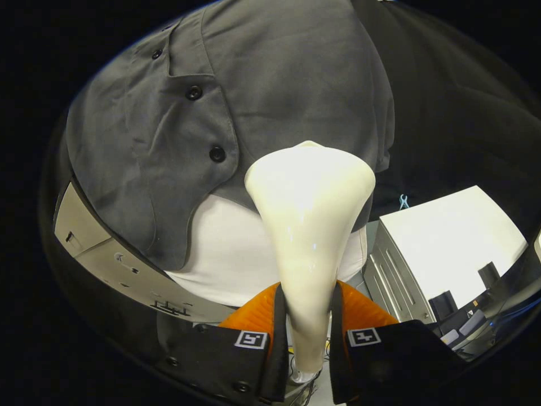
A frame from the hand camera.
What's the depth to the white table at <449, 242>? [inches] 13.2 inches
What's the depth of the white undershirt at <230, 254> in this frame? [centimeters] 23.1 centimeters
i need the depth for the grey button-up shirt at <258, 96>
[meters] 0.136 meters
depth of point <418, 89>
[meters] 0.466 meters
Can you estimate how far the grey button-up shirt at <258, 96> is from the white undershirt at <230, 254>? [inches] 8.4 inches
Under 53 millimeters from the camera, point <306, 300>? No
